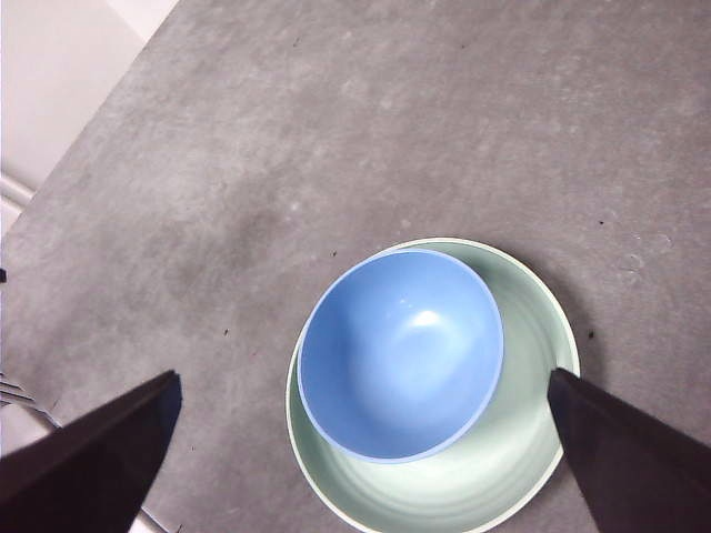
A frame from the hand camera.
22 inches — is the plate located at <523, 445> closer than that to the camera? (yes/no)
yes
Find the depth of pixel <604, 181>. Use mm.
361 millimeters
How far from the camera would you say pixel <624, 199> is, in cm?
34.9 centimeters
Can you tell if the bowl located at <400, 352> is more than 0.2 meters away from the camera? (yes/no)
yes
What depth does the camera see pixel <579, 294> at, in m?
0.334 meters
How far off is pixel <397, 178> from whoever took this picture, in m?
0.447 meters
